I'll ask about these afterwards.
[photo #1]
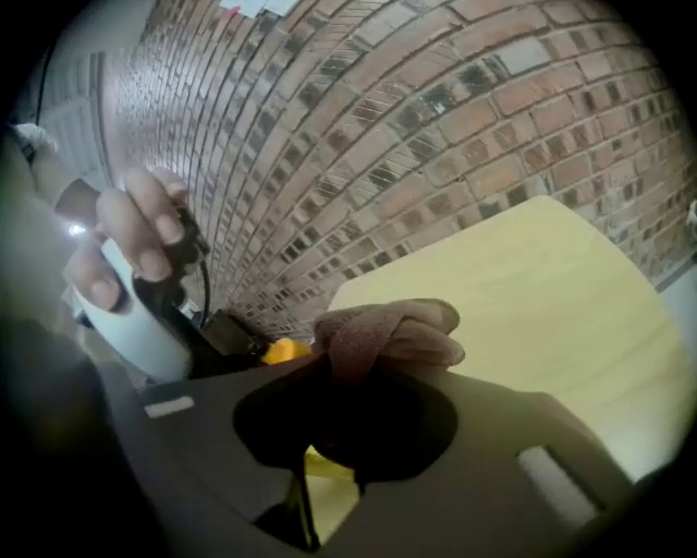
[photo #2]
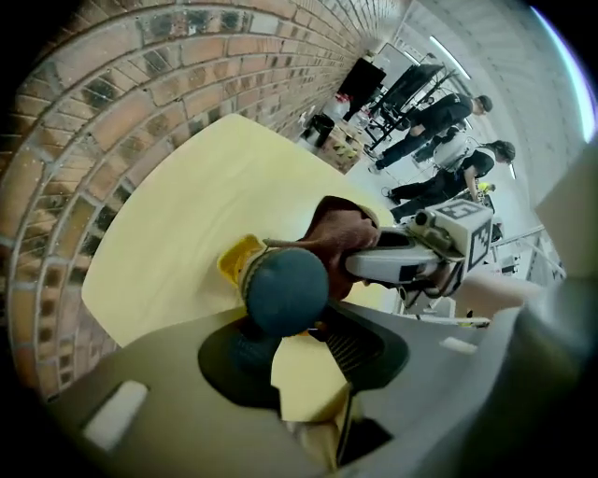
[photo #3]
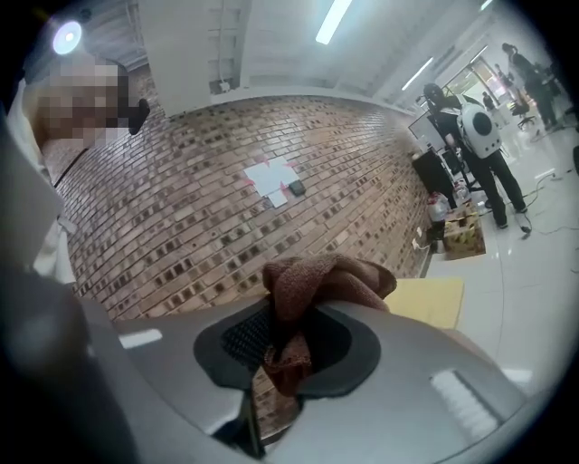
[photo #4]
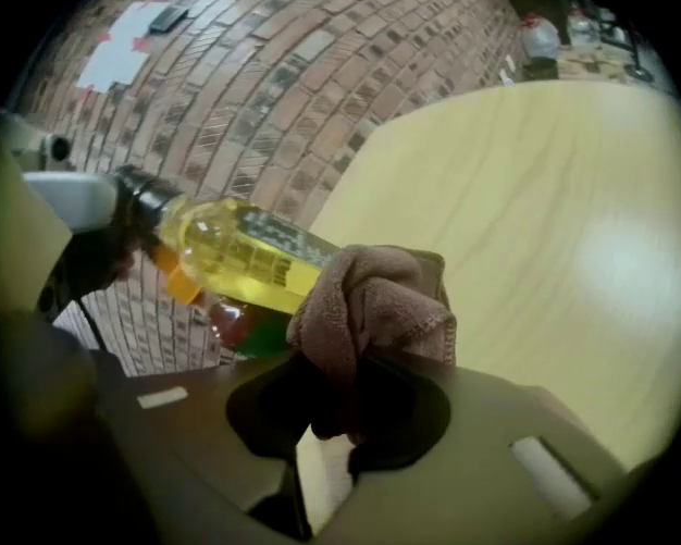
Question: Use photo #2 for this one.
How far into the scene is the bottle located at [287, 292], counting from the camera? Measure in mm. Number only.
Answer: 64

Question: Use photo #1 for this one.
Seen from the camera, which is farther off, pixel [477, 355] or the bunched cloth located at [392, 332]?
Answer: pixel [477, 355]

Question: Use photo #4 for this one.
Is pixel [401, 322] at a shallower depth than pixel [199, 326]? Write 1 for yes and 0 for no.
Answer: 1

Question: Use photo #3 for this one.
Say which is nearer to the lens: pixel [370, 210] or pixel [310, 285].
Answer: pixel [310, 285]

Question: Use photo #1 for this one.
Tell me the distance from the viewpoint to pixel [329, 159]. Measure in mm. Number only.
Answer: 325

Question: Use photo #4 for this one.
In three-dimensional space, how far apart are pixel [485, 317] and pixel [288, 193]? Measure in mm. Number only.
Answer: 413

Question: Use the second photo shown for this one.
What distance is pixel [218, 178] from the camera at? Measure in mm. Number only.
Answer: 255

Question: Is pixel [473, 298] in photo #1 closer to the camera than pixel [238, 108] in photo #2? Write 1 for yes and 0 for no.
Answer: 1

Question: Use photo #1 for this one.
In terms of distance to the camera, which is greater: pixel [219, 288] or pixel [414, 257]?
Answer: pixel [219, 288]

